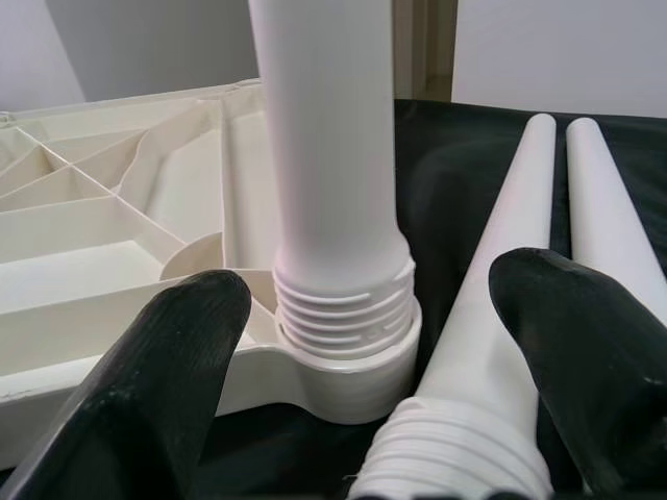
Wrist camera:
distance the standing leg at x=330, y=188 to pixel x=585, y=469: 3.0 inches.
estimated 3D distance, pixel x=583, y=452 to pixel x=560, y=348: 0.7 inches.
measured depth of the standing leg at x=330, y=188: 4.2 inches.
front-most of pixel x=397, y=435, pixel x=560, y=348: Pixel x=560, y=348.
